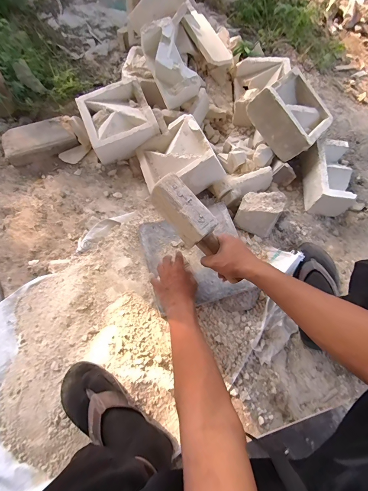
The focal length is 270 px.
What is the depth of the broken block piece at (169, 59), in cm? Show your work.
Endpoints: (154, 21), (186, 102)
Physical size ≈ 25.2 cm
Size in pixels = √((186 - 154)² + (102 - 21)²) = 87 px
Distance = focal length × physical size / size in pixels = 270 × 25.2 / 87 = 78.2 cm
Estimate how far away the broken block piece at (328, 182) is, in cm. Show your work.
Endpoints: (327, 138), (327, 216)
Physical size ≈ 23.5 cm
Size in pixels = 216 - 138 = 78 px
Distance = focal length × physical size / size in pixels = 270 × 23.5 / 78 = 81.3 cm
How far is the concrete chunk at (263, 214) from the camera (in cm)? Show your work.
Endpoints: (278, 190), (258, 236)
Physical size ≈ 14.0 cm
Size in pixels = √((278 - 258)² + (236 - 190)²) = 50 px
Distance = focal length × physical size / size in pixels = 270 × 14.0 / 50 = 75.6 cm
